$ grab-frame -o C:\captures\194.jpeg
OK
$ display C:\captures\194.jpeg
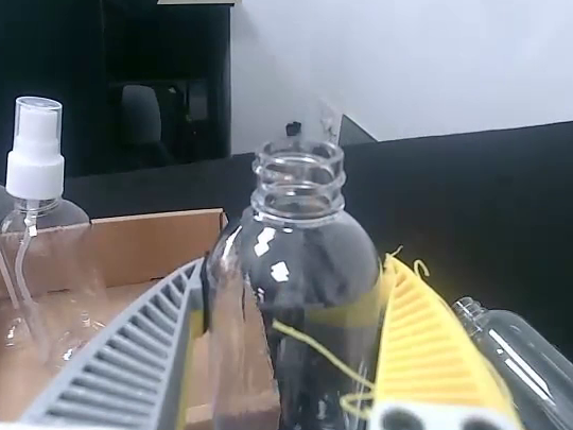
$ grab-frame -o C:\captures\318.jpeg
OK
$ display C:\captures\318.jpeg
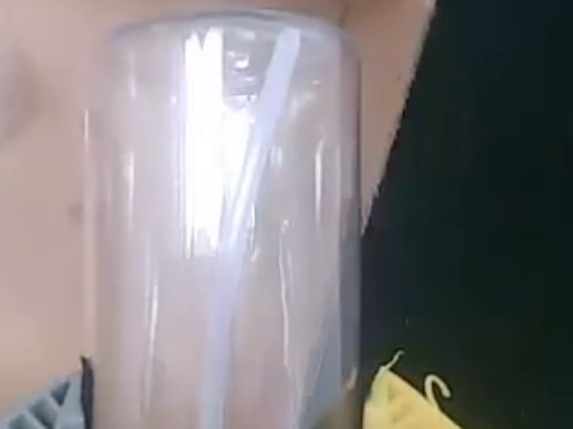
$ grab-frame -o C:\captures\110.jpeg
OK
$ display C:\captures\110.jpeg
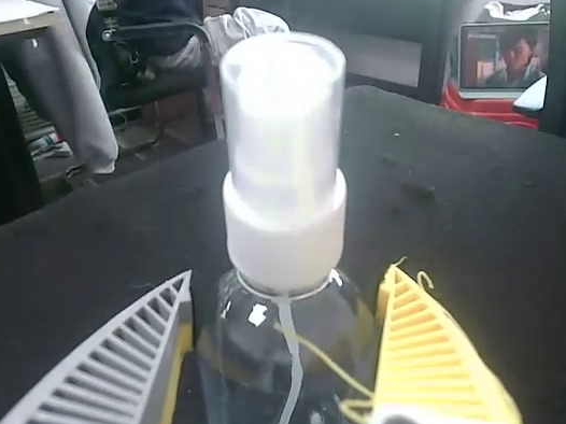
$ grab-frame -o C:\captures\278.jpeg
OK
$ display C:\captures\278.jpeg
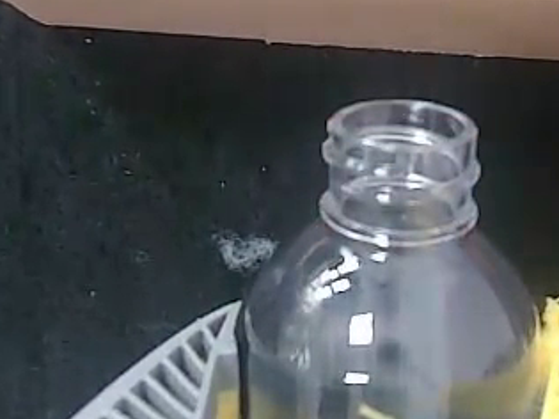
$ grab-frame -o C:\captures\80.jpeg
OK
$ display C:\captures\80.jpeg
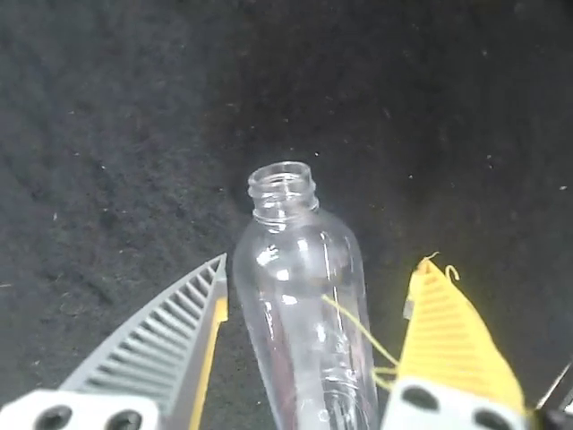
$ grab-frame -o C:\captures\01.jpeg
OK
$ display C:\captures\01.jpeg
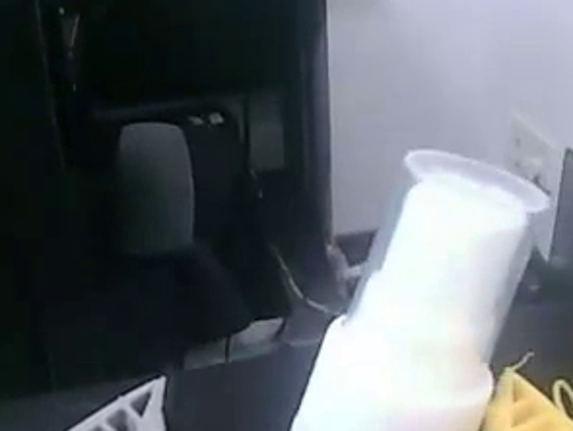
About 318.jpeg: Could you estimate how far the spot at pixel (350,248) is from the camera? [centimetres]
12.1
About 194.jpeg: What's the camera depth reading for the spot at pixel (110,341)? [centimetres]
9.6
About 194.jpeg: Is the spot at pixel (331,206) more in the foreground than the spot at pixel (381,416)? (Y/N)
N.
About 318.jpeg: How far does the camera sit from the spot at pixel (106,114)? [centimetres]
12.0
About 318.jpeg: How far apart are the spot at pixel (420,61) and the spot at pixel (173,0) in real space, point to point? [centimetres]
6.9
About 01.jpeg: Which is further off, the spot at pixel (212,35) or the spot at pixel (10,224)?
spot at pixel (212,35)
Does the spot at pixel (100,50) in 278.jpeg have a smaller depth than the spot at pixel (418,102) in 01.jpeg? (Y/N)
Y.
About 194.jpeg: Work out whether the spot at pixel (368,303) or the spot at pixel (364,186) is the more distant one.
spot at pixel (364,186)
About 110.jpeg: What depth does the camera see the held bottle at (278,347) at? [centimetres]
10.5
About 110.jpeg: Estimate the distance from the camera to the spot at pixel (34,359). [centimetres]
21.4
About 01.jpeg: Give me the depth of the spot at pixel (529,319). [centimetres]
36.4
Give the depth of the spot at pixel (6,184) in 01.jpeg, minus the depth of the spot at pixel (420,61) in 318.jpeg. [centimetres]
25.5
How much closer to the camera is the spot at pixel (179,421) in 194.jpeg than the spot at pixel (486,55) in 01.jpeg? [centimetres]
120.9
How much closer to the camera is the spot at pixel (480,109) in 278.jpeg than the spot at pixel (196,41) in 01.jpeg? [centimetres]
99.2
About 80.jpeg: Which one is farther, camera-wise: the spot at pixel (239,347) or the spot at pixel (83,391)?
spot at pixel (239,347)
